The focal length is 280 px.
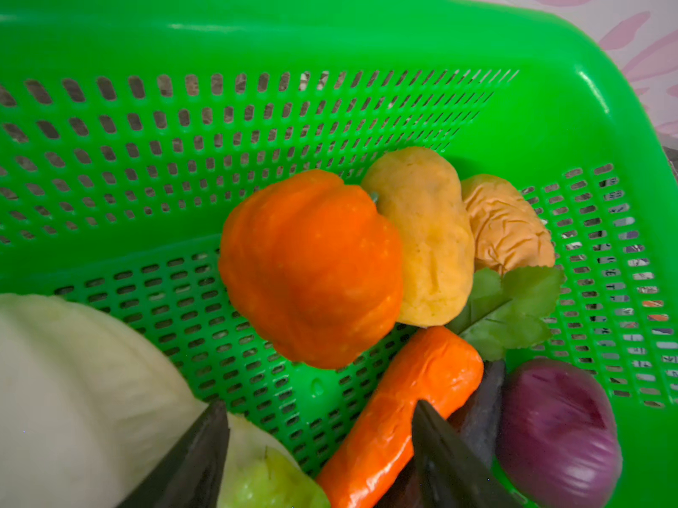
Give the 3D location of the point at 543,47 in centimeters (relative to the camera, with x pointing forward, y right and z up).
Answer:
(15.4, 10.3, 9.9)

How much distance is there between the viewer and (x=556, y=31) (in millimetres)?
151

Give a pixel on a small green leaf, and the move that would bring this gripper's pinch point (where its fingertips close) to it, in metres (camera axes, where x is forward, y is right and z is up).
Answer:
[507, 308], offset (0.081, 0.105, 0.021)

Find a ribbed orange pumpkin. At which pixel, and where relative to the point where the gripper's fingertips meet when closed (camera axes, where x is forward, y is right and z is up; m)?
(308, 268), offset (0.006, -0.003, 0.046)

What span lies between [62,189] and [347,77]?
0.118 m

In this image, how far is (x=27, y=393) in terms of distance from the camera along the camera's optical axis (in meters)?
0.071

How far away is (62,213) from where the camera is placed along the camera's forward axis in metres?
0.107

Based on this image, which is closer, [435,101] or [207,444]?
[207,444]

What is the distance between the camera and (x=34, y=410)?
70 millimetres

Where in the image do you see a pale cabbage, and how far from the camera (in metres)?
[32, 396], 0.071 metres

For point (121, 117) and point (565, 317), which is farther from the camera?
point (565, 317)

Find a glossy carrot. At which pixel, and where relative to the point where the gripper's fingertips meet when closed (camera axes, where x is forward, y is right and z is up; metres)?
(428,369), offset (0.068, 0.057, -0.009)

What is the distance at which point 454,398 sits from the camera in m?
0.162

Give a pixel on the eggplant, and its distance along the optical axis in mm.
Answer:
(490, 396), 176 mm

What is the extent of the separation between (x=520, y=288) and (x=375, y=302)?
110 mm

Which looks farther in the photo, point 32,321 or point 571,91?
point 571,91

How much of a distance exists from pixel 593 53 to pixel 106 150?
241mm

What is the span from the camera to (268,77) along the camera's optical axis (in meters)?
0.102

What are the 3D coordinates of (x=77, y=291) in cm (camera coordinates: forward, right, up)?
(13.0, -12.9, -1.7)

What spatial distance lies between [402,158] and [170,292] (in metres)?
0.141

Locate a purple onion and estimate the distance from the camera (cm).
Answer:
(559,431), 16.2 cm

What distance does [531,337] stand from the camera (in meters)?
0.175

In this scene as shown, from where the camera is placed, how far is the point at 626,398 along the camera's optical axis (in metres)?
0.210
